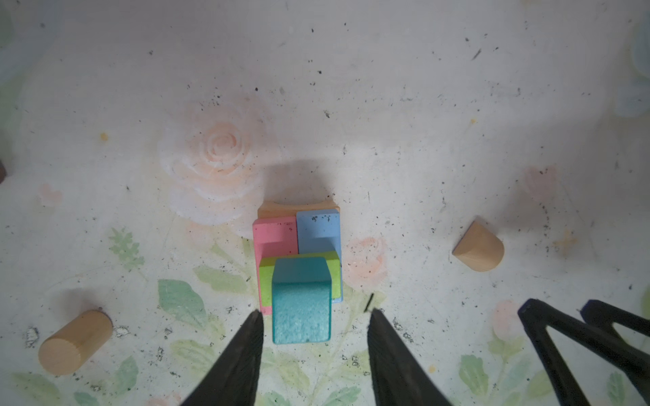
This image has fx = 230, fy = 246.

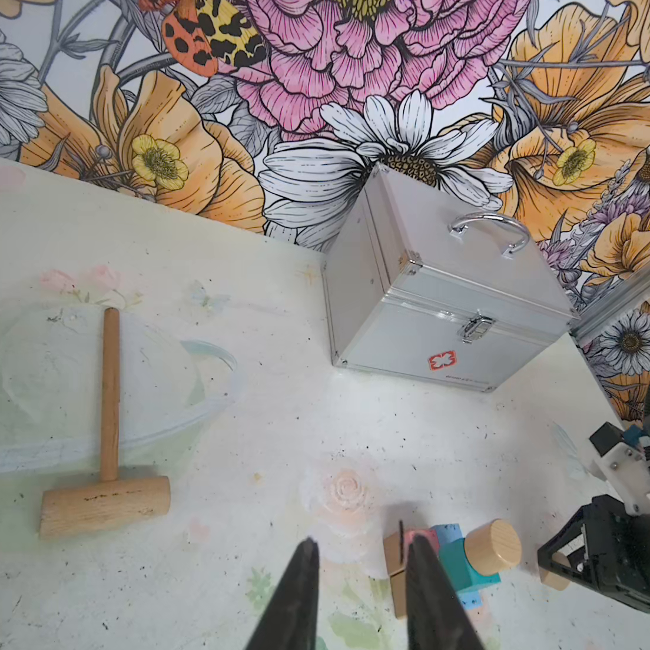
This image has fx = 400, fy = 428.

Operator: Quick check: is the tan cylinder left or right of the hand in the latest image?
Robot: Right
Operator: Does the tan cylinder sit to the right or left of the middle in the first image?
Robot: Left
